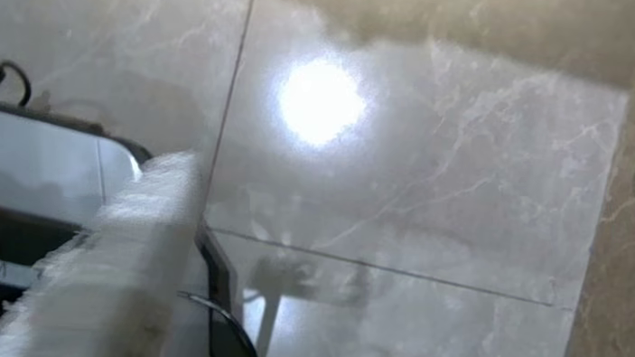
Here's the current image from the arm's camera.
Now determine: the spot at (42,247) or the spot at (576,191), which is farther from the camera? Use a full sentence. Between the spot at (42,247) and the spot at (576,191), the more distant from the lens is the spot at (576,191).
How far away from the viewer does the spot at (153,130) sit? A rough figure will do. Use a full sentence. Seen from the camera, the spot at (153,130) lies at a depth of 86 centimeters.
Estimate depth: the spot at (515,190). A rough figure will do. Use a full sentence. Looking through the camera, the spot at (515,190) is about 87 centimeters away.
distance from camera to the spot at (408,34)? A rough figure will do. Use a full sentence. The spot at (408,34) is at a depth of 86 centimeters.
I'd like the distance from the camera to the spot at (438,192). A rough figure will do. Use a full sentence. The spot at (438,192) sits 87 centimeters from the camera.
